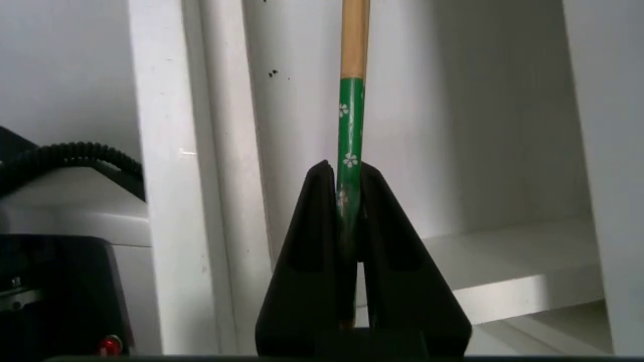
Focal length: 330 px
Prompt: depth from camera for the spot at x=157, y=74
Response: 12.5 centimetres

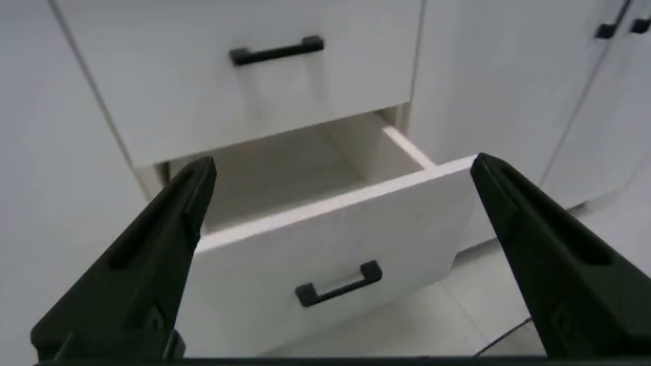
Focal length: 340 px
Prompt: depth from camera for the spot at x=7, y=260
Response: 35.5 centimetres

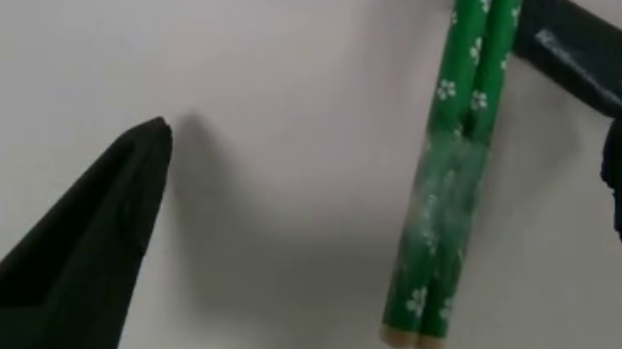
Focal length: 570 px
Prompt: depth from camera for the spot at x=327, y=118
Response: 15.7 centimetres

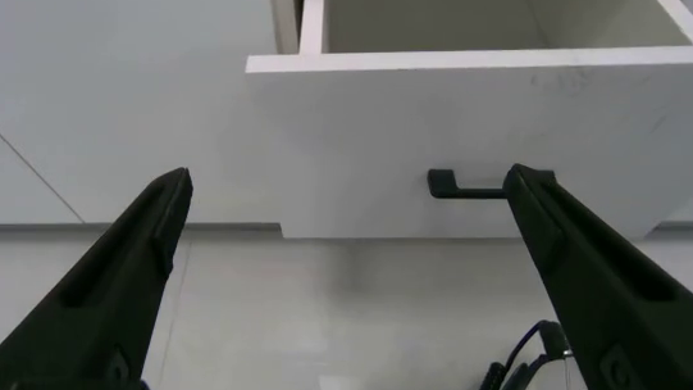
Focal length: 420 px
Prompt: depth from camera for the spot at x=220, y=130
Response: 46.4 centimetres

